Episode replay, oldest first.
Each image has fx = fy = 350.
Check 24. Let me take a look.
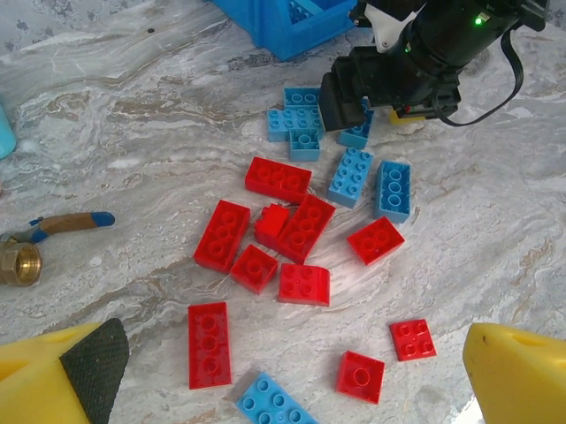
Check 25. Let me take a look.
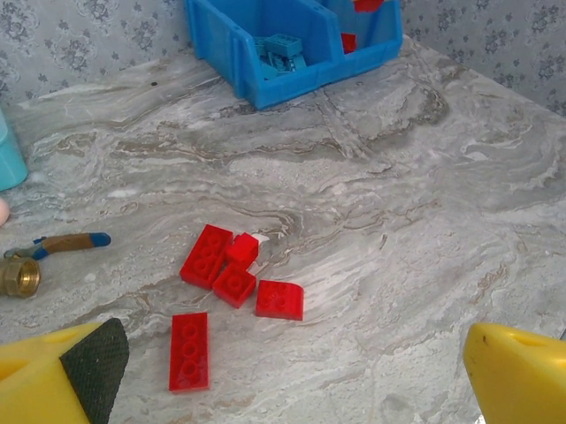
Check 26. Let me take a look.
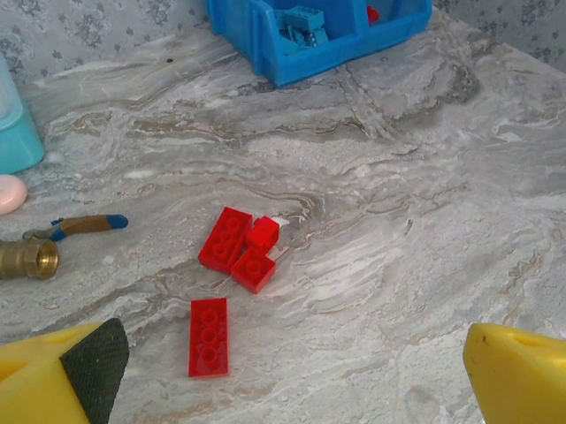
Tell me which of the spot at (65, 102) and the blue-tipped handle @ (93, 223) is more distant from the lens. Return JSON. {"result": "spot at (65, 102)"}
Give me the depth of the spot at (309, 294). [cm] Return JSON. {"result_cm": 34.3}
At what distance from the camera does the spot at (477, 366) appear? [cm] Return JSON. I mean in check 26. {"result_cm": 8.7}
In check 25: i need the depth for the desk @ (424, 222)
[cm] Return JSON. {"result_cm": 43.8}
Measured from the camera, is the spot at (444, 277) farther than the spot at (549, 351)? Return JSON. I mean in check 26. {"result": true}
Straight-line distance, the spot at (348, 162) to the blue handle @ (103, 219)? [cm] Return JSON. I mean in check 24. {"result_cm": 25.4}
